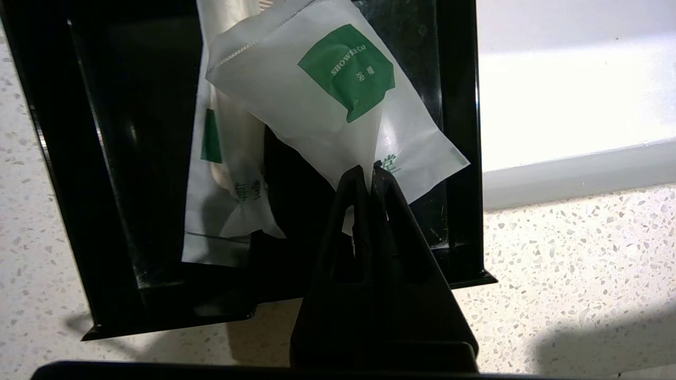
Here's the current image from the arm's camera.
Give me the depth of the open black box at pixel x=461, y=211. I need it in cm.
Seen from the camera, the open black box at pixel x=461, y=211 lies at a depth of 19.3 cm.
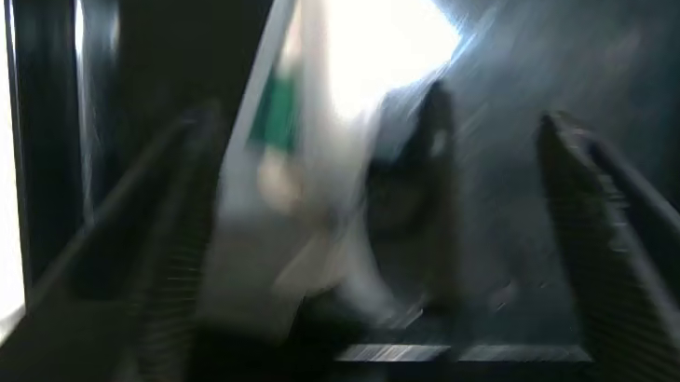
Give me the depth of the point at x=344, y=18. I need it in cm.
Seen from the camera, the point at x=344, y=18 lies at a depth of 19.0 cm.
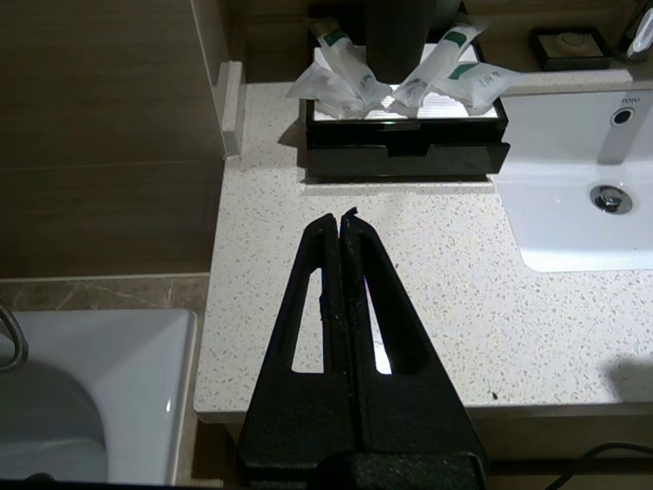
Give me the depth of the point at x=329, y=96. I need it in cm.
Seen from the camera, the point at x=329, y=96 lies at a depth of 50.2 cm.
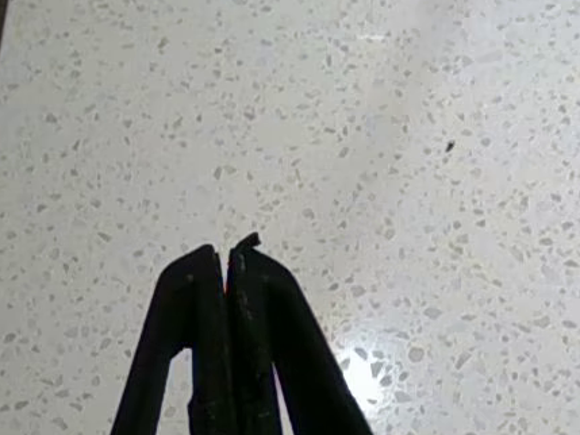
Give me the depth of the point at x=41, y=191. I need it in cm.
Seen from the camera, the point at x=41, y=191 lies at a depth of 34.0 cm.
